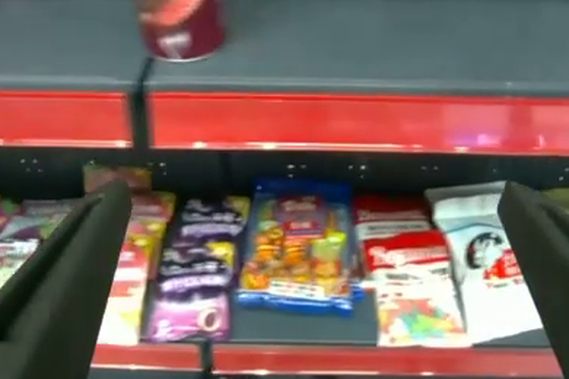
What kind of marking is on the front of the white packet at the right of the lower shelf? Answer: It has a dark round picture with some red beside it.
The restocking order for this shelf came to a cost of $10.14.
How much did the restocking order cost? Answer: It cost $10.14
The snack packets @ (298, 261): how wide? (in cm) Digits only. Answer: 16.5
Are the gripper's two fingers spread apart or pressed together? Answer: The gripper's fingers are spread apart.
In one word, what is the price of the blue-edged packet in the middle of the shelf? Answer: Unknown
